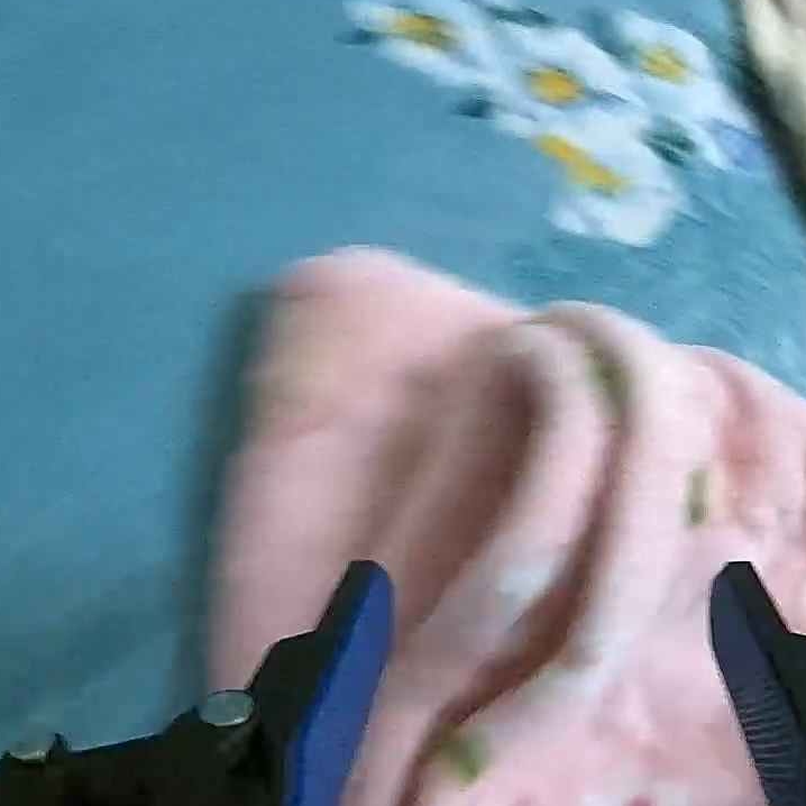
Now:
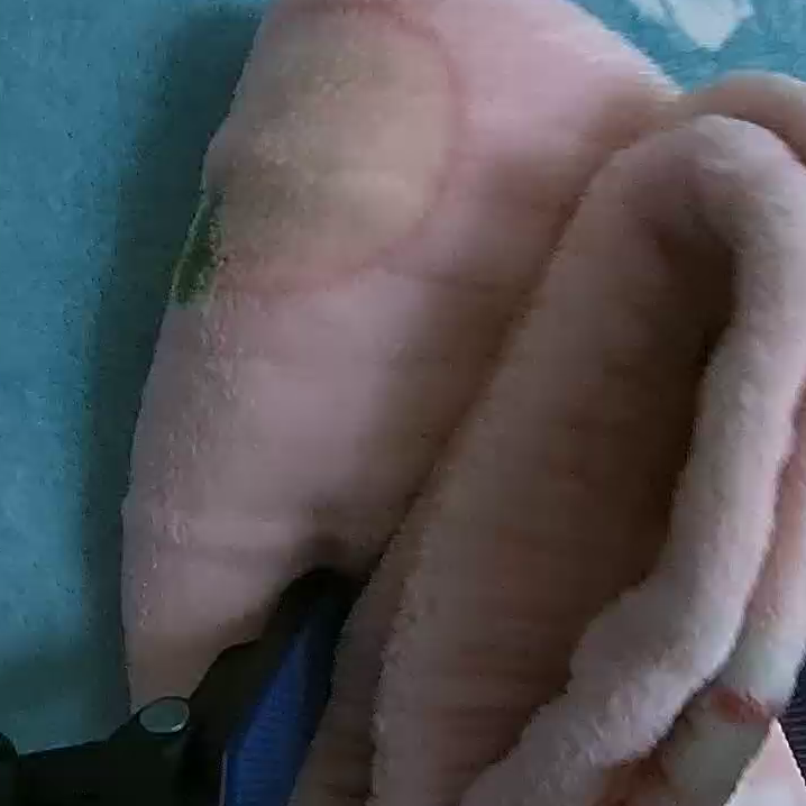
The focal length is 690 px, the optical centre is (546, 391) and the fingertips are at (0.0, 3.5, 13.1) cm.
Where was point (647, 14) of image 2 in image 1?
[573, 233]
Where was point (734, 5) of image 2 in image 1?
[663, 199]
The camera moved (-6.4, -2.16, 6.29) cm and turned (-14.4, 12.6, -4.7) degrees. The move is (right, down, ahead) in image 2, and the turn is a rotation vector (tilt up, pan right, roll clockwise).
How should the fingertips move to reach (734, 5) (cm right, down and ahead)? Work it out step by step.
Same point in image 1: (663, 199)
Lens distortion: too large to triangulate
Depth ~ 19.9 cm
Right of the camera ~ 6.3 cm
Down from the camera ~ -13.0 cm
From the fingertips = (right, down, depth) - fingertips = (6.3, -13.0, 19.9) - (0.0, 3.5, 13.1) = (6.3, -16.5, 6.8) cm
Between the fingers? no
